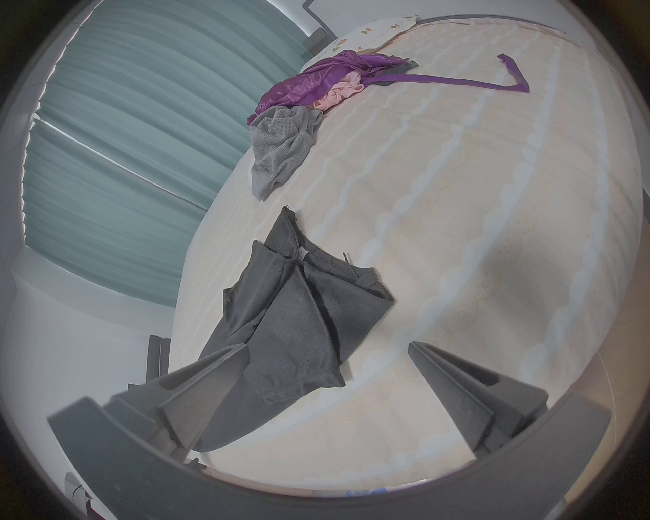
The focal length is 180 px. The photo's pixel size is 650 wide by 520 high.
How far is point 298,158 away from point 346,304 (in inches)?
11.92

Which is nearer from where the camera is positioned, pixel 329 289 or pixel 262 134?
pixel 329 289

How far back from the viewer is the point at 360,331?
133 millimetres

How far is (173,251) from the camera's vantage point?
152.5 cm

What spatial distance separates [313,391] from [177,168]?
1.75 m

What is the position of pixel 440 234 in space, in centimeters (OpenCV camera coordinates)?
(9.2, -2.1, 12.4)

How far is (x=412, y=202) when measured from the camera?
14.8cm

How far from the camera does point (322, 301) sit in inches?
6.54

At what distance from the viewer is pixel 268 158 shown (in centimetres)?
31.4

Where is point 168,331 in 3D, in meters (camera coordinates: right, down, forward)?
(-2.149, 0.990, 1.815)

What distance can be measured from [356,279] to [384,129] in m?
0.22

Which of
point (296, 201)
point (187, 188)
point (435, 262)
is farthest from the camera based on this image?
point (187, 188)

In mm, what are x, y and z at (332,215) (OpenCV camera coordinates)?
(10, -55, 214)

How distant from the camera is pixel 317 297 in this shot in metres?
0.17

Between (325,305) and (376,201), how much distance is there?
11.9 centimetres

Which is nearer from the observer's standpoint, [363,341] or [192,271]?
[363,341]

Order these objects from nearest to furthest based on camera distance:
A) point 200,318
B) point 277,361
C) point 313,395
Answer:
point 313,395, point 277,361, point 200,318

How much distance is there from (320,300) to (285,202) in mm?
211

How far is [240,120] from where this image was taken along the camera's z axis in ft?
3.48

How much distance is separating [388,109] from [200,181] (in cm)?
159.8

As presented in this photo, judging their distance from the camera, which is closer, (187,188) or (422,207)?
(422,207)

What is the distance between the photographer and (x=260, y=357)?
0.19 m

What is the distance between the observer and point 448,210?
0.406 ft
